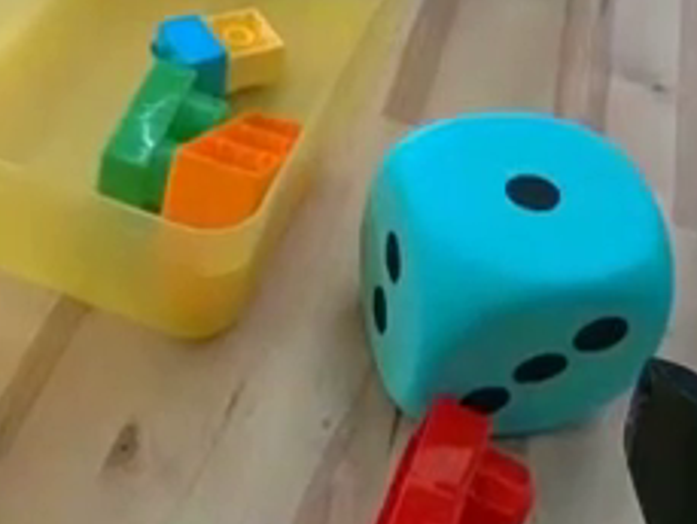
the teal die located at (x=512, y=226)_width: 9.7 cm
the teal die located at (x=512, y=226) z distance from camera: 29.3 cm
